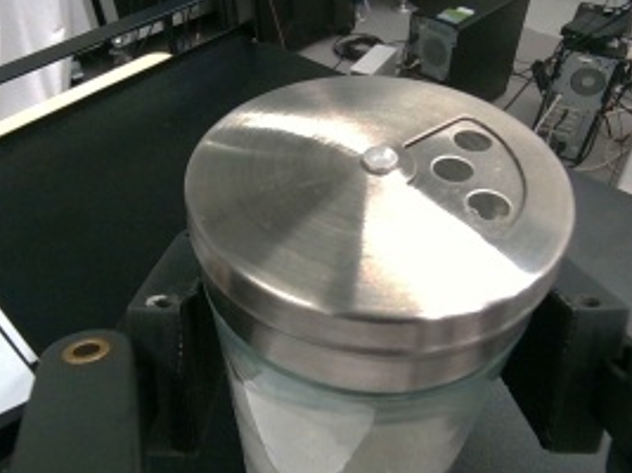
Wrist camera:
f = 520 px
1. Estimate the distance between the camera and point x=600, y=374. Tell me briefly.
About 7.4cm from the camera.
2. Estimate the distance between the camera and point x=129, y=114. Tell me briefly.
About 26.1cm from the camera.
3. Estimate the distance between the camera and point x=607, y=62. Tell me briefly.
About 131.0cm from the camera.
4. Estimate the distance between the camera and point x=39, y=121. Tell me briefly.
About 25.7cm from the camera.
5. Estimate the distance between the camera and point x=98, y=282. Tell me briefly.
About 18.5cm from the camera.
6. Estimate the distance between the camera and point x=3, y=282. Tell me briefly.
About 18.6cm from the camera.
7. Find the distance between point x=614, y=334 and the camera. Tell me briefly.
Somewhere near 7.2cm.
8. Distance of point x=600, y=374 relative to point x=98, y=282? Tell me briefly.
Estimated: 16.3cm.
